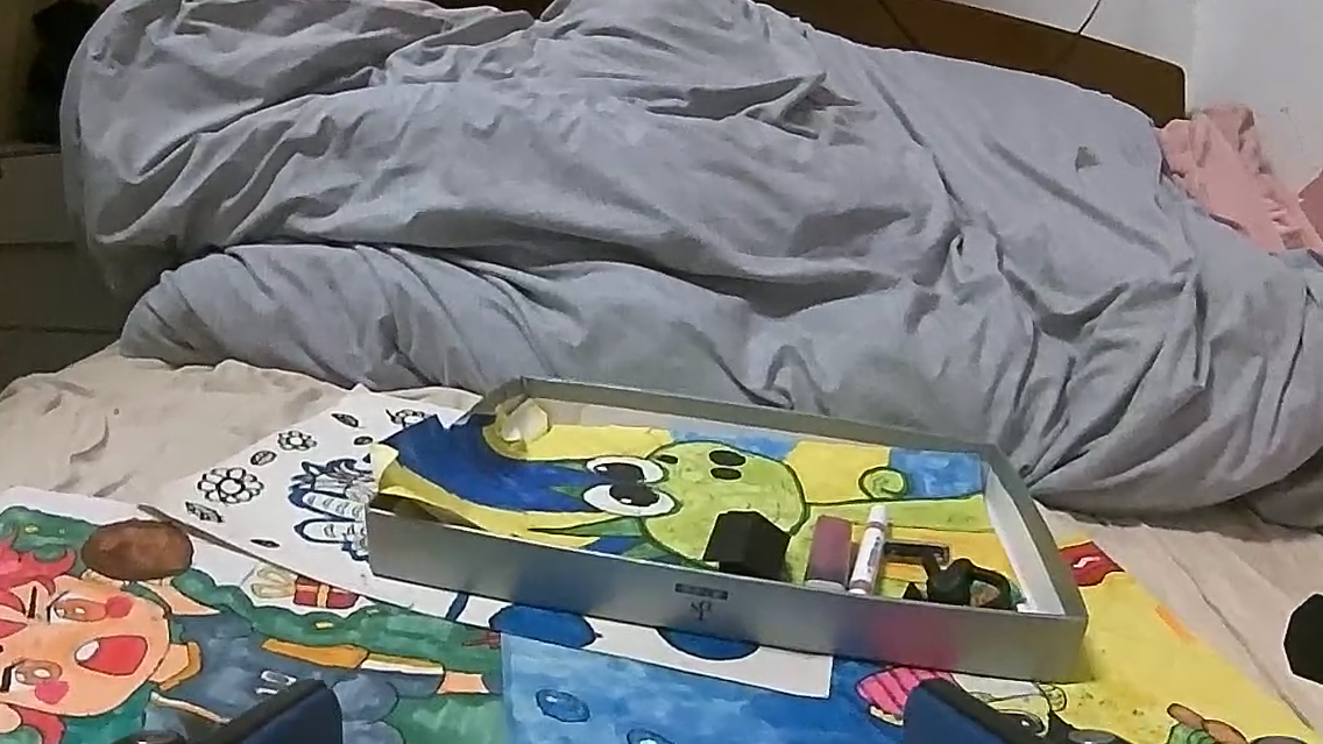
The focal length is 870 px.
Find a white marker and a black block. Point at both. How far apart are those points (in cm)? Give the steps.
White marker: pixel (872, 551), depth: about 46.0 cm
Black block: pixel (744, 545), depth: about 42.0 cm
Offset in the image plane: about 7.7 cm
Depth offset = 46.0 - 42.0 = 4.0 cm
Total distance = sqrt(offset in the image plane^2 + depth offset^2) = sqrt(7.7^2 + 4.0^2) = 8.7 cm
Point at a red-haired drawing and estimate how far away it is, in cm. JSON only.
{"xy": [32, 642], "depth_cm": 31.1}
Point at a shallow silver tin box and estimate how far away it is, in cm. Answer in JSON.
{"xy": [730, 601], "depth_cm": 38.7}
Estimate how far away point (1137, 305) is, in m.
0.576
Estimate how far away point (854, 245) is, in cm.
67.8
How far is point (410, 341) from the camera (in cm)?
68.0
